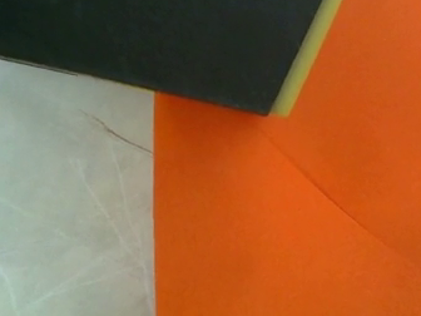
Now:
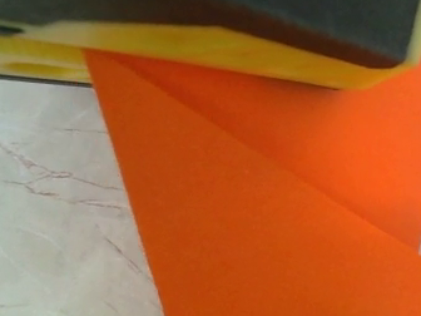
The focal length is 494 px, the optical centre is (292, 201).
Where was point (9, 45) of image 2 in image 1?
moved
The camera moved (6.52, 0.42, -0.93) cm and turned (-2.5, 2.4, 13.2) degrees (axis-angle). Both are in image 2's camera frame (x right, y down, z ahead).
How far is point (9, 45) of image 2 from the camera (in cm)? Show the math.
Match in image 1: it moved, so can't triangulate
Depth ≈ 5.4 cm
